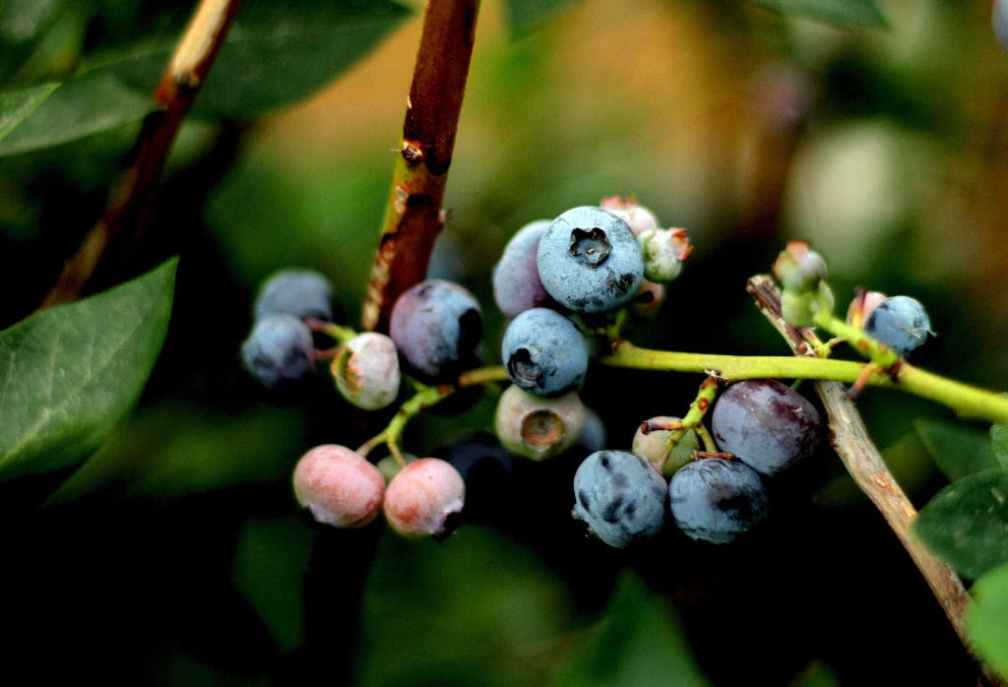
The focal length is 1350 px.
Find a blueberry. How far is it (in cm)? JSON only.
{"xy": [590, 260], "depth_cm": 18.2}
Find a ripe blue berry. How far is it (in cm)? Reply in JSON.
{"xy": [765, 424], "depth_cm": 17.6}
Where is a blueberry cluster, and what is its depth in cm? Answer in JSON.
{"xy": [697, 474], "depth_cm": 18.0}
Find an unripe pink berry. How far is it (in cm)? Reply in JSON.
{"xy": [339, 486], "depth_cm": 19.9}
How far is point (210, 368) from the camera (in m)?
0.29
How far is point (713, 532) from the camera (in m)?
0.18
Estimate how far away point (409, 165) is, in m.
0.19
